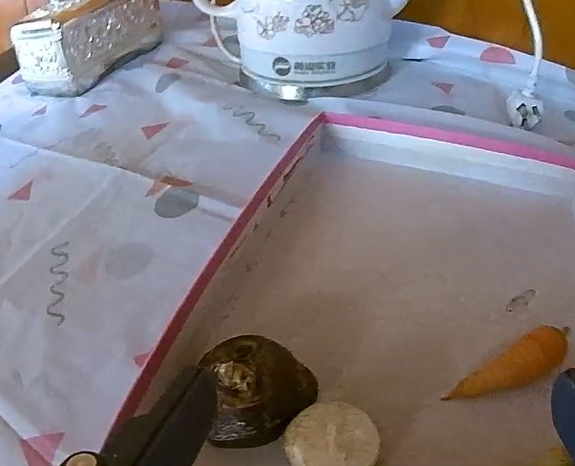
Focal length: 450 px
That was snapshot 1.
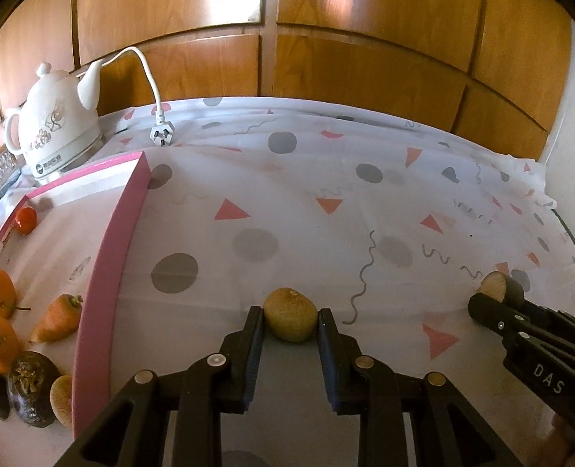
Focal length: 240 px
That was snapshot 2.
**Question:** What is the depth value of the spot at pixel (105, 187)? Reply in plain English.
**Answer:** It's 18.9 centimeters away.

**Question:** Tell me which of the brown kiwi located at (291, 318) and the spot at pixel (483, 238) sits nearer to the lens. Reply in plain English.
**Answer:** Looks like the brown kiwi located at (291, 318).

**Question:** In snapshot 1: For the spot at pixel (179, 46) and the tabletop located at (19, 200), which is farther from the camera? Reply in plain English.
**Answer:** I think the spot at pixel (179, 46).

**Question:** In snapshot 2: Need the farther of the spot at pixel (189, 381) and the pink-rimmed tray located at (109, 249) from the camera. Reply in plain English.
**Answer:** The pink-rimmed tray located at (109, 249) is farther.

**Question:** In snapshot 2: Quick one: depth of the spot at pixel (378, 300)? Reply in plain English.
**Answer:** Somewhere near 13.4 centimeters.

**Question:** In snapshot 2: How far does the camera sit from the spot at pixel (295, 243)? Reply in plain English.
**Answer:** Roughly 16.1 centimeters from the viewpoint.

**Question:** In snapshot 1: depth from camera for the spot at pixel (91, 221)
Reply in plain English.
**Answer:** Approximately 28.4 centimeters.

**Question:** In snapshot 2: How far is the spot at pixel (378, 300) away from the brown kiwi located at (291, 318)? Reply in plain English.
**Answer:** Roughly 6.0 centimeters.

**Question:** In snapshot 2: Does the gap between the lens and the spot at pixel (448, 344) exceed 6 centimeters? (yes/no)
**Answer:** Yes

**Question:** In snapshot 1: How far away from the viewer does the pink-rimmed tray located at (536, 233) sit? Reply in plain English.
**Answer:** Somewhere near 24.2 centimeters.

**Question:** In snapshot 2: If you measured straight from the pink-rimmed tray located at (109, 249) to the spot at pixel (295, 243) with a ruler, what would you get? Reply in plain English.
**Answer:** I'd say 11.8 centimeters.

